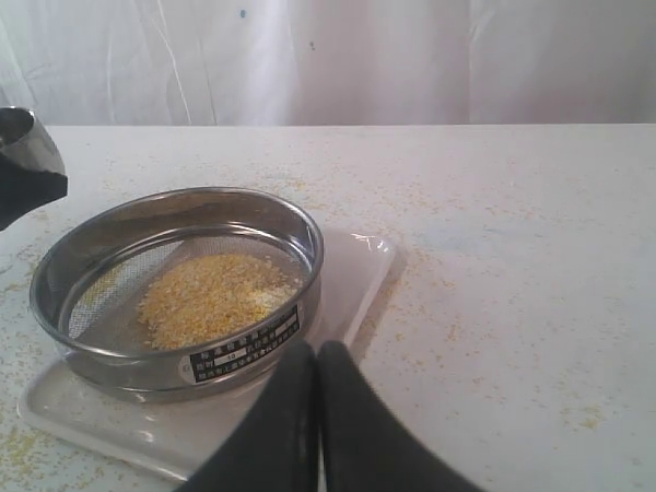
Is the tray located at x=166, y=440's pixel x-coordinate less than half the image width? -> yes
If the image were mirrored left to right before planning, on which side, left or right, would the tray located at x=166, y=440 appear? -> right
